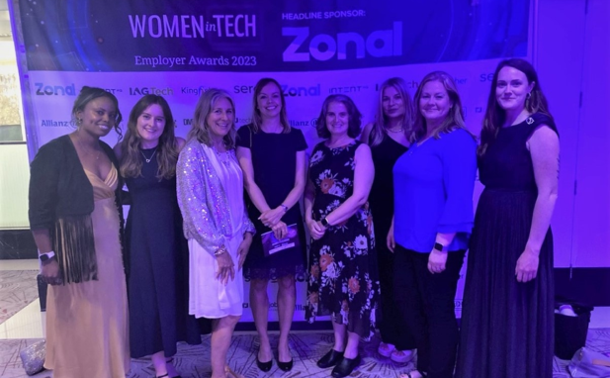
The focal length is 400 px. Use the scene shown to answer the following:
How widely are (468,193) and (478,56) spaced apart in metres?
1.39

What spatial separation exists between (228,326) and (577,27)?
3.29 m

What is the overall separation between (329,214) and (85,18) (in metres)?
2.19

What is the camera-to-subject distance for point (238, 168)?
2.23 metres

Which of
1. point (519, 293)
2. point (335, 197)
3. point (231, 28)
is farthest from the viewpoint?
point (231, 28)

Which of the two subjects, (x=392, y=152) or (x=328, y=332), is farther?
(x=328, y=332)

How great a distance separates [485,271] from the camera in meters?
1.99

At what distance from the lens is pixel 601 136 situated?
314 cm

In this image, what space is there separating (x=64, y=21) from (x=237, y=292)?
7.40 ft

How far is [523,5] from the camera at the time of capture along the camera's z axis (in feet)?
9.11

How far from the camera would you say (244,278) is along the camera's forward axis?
8.52ft

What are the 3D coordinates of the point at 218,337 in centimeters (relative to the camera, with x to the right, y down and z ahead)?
(-47, 81, 219)

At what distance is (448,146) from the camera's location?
1.94 meters

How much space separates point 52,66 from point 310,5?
1.86 metres

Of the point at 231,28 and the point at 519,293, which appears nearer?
the point at 519,293

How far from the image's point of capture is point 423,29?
111 inches

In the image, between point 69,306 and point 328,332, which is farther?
point 328,332

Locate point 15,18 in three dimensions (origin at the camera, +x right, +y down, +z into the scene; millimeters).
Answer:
(-2009, -1183, 2777)

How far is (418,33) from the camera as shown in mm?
2832

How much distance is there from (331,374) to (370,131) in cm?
154

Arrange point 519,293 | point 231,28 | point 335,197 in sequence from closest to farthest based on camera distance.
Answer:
point 519,293 < point 335,197 < point 231,28

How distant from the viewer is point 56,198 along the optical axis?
6.71 feet

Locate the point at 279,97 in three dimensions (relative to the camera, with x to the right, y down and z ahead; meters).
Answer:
(-0.15, -0.55, 2.41)
